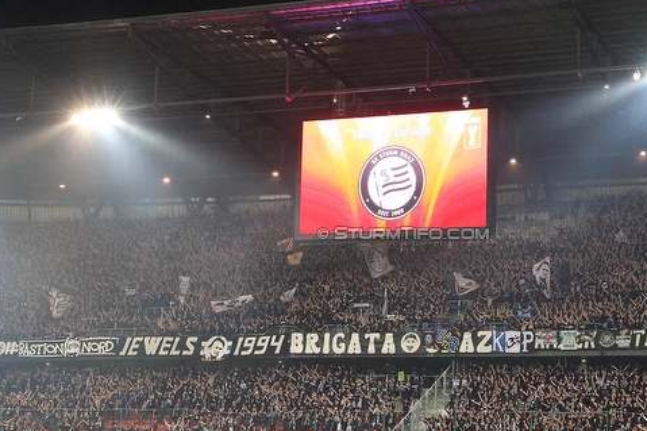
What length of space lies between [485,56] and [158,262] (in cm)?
2322

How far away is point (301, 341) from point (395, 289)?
520 centimetres

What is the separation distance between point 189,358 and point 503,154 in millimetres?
16633

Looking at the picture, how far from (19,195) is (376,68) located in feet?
93.7

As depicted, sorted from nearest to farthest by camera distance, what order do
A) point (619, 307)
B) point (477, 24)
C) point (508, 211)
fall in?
point (477, 24) → point (619, 307) → point (508, 211)

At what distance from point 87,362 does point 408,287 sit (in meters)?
15.5

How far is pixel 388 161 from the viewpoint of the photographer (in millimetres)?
39256

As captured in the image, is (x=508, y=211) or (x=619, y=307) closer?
(x=619, y=307)

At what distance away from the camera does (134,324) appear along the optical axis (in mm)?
53952

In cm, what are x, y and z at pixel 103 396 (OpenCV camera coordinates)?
(-1000, 826, 5251)

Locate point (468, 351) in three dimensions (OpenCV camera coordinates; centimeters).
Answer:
(586, 554, 4571)

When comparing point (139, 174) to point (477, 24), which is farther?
point (139, 174)

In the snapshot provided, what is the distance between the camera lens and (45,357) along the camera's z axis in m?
53.4

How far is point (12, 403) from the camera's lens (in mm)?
53157

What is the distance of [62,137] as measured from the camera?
54.2 m

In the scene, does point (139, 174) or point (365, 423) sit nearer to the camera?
point (365, 423)

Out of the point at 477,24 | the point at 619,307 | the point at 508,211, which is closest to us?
the point at 477,24

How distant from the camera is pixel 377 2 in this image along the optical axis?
119ft

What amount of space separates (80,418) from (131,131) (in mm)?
13609

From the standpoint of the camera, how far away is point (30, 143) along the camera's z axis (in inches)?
2141

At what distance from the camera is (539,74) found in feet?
120

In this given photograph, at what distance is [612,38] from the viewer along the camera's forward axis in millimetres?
38333

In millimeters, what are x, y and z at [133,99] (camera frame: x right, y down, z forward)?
(-7761, -4750, 47265)
